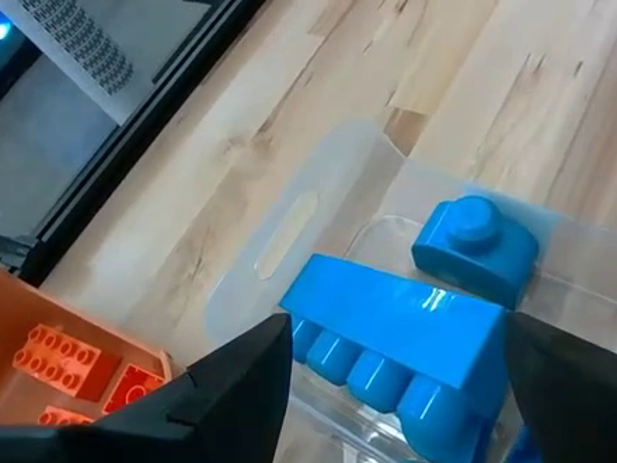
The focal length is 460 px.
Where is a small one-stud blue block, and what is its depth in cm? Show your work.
Pixel: (474, 250)
Endpoints: (425, 222), (533, 268)
Apparent size = √((533 − 425)² + (268 − 222)²) = 117 px
Physical size ≈ 6.1 cm
Distance = focal length × physical size / apparent size = 460 × 6.1 / 117 = 24.0 cm
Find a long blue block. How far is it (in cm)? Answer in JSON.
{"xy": [393, 344], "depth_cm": 19.6}
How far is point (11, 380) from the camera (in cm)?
31.6
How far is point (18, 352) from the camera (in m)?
0.305
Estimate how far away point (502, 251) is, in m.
0.230
